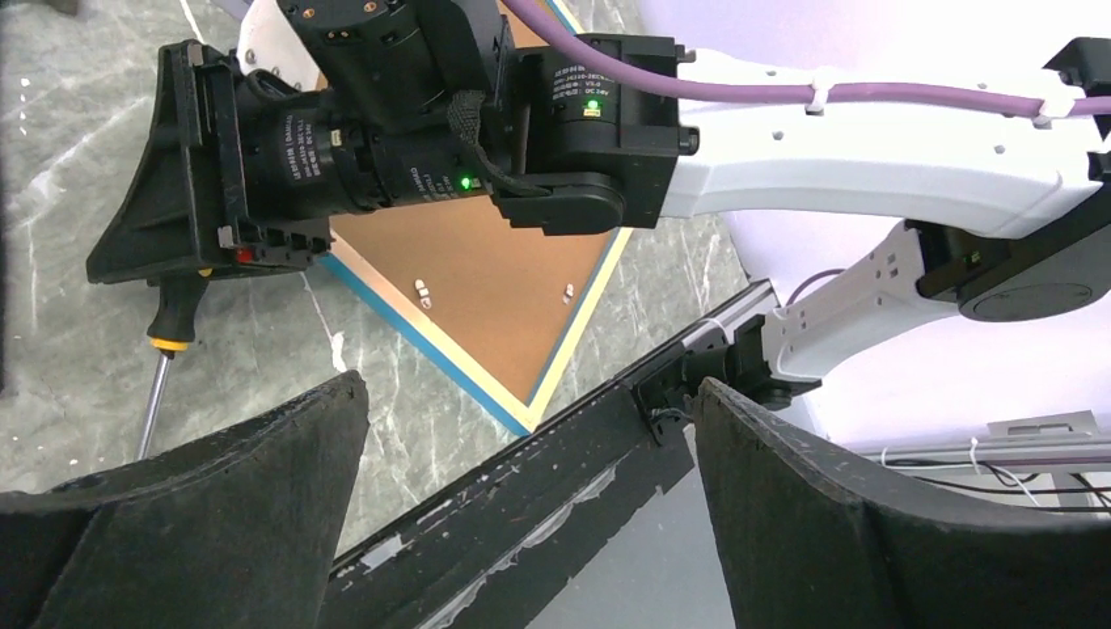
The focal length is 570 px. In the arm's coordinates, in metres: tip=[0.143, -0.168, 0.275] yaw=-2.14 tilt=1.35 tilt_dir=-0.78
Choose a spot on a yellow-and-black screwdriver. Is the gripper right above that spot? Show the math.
Yellow-and-black screwdriver: pixel (172, 333)
Where the gripper would land: (242, 466)
Offset right in the picture ≈ -0.057 m
Offset up in the picture ≈ 0.057 m
Picture right, in the arm's axes = (cos(yaw), sin(yaw)) = (cos(-2.14), sin(-2.14)) = (-0.539, -0.842)
Picture up, in the arm's axes = (-sin(yaw), cos(yaw)) = (0.842, -0.539)
Move = offset right * picture right + offset up * picture up = -0.057 * (-0.539, -0.842) + 0.057 * (0.842, -0.539) = (0.079, 0.017) m
Goal = tip + move = (0.143, -0.168) + (0.079, 0.017) = (0.222, -0.151) m
Distance to move = sqrt(0.079^2 + 0.017^2) = 0.081 m
Lined up (within 0.02 m)? 0.081 >= 0.02, so no
